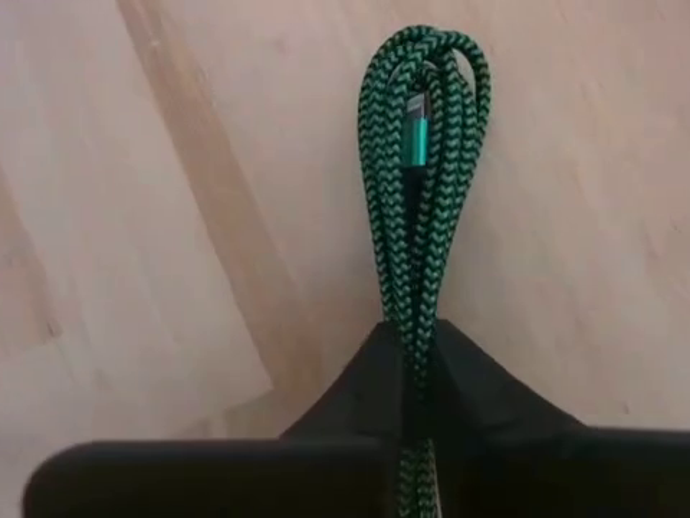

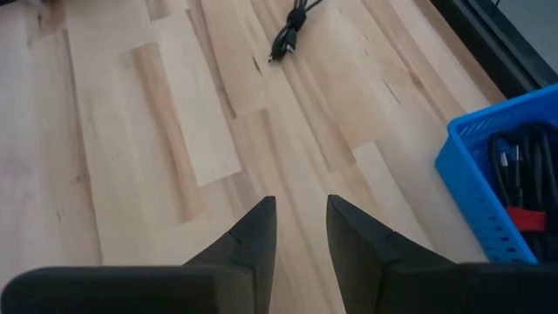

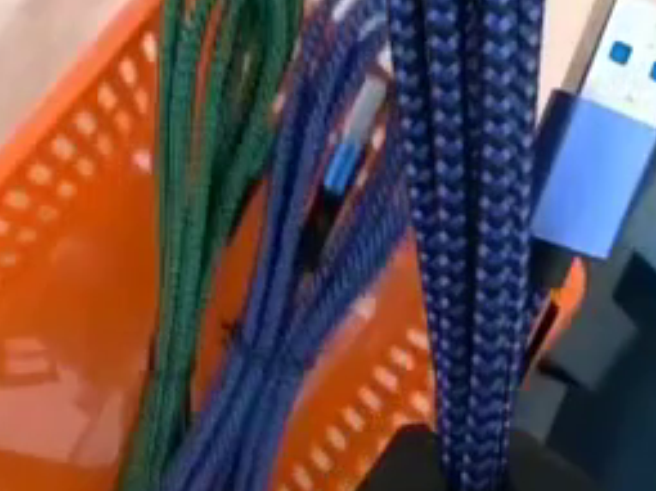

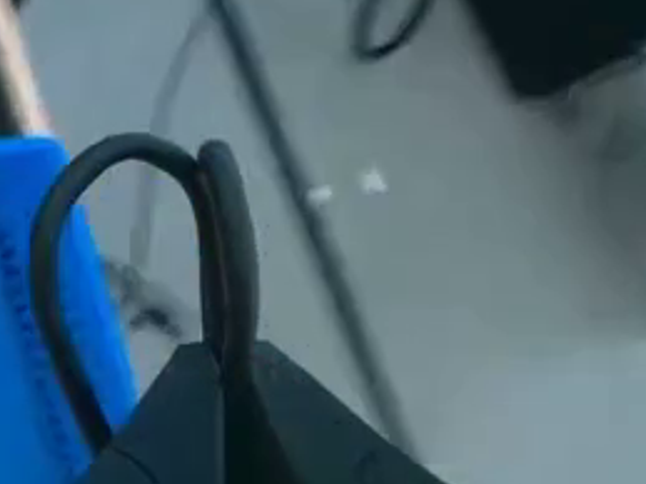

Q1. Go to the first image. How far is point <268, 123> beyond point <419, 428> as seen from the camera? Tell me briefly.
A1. by 20 millimeters

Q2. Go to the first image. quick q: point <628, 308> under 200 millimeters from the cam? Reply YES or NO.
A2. YES

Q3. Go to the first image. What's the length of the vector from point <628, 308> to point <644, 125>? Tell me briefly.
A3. Around 41 millimeters.

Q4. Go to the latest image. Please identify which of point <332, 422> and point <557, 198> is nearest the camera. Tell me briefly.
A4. Looks like point <332, 422>.

